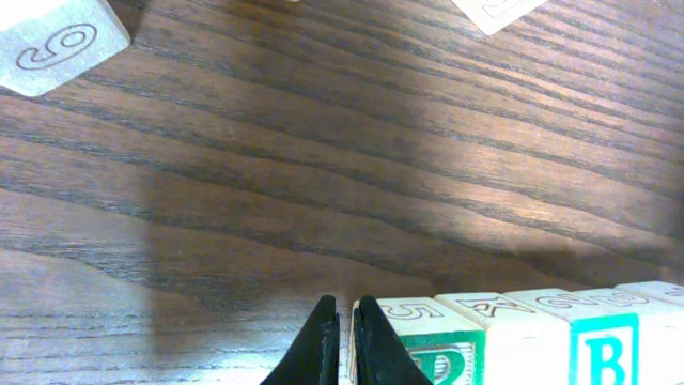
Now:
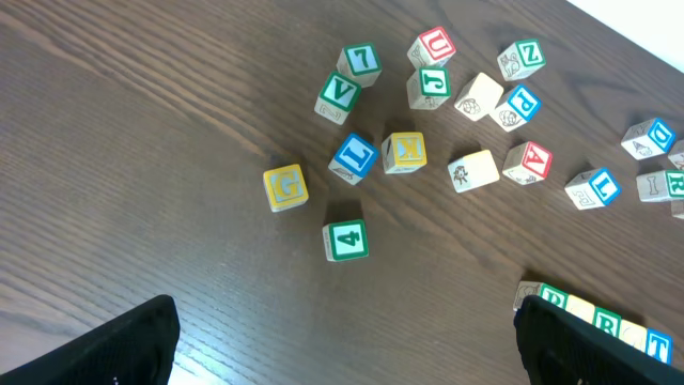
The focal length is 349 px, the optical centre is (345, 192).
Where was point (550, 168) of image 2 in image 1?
out of view
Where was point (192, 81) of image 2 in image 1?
out of view
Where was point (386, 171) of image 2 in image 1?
out of view
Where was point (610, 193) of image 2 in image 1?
out of view
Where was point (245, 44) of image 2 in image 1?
out of view
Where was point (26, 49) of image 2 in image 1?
out of view
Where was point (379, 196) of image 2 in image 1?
out of view
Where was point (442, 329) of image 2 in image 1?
out of view
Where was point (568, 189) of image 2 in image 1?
out of view
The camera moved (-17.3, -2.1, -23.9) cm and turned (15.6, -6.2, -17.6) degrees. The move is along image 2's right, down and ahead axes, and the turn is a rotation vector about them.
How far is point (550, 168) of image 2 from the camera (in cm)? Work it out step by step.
In image 1: out of view, so can't triangulate
Depth ≈ 37.2 cm
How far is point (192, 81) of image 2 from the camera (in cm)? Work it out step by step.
In image 1: out of view, so can't triangulate
Depth ≈ 30.7 cm
